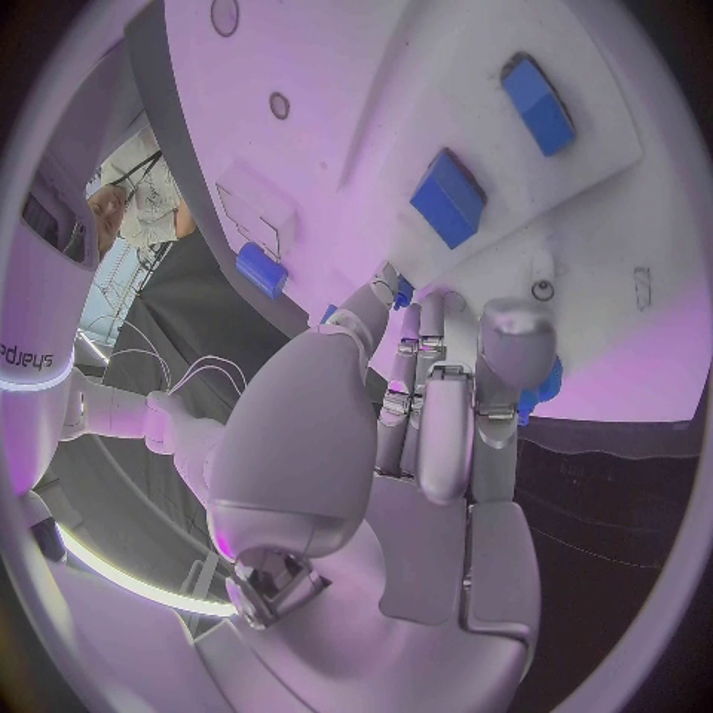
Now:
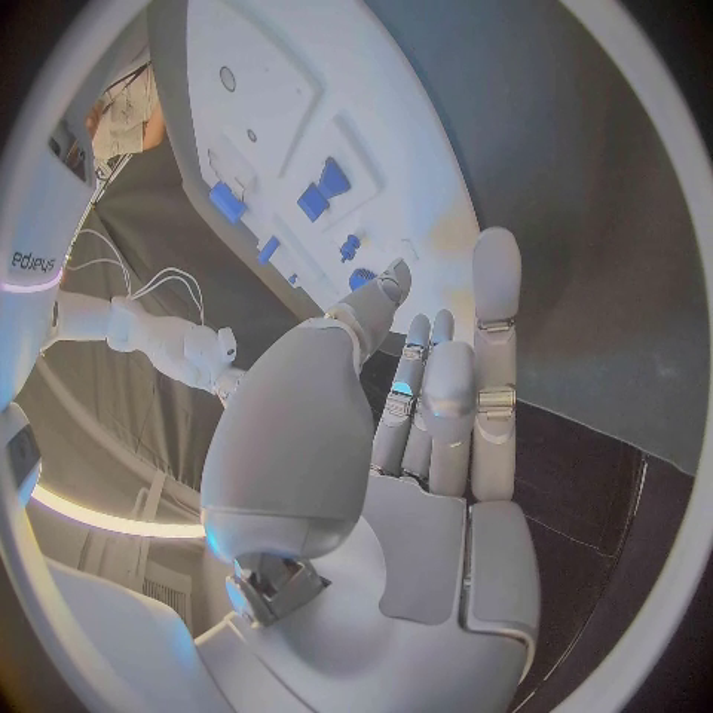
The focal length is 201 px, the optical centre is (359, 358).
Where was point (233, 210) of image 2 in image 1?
[270, 278]
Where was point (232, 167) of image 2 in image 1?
[255, 201]
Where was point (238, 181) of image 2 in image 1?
[268, 224]
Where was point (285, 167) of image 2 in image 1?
[356, 151]
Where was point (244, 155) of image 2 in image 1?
[272, 177]
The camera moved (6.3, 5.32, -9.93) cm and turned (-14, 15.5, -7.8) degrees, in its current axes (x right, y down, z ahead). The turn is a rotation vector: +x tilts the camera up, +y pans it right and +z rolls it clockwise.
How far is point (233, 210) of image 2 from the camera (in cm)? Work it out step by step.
Match in image 1: (270, 278)
Lens distortion: too large to triangulate
Depth by eye ~ 26.1 cm
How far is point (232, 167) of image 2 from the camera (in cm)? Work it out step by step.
Match in image 1: (255, 201)
Lens distortion: too large to triangulate
Depth by eye ~ 17.1 cm
